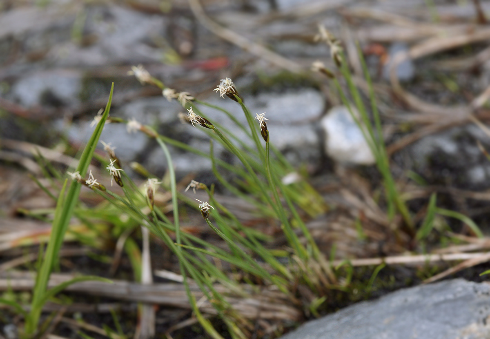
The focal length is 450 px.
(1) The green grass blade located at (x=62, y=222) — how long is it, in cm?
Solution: 8 centimetres
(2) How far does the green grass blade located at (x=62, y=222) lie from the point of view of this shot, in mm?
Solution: 144 millimetres
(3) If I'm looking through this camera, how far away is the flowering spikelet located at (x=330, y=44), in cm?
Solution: 14 centimetres
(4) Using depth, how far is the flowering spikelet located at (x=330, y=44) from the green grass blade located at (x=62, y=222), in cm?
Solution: 10 centimetres
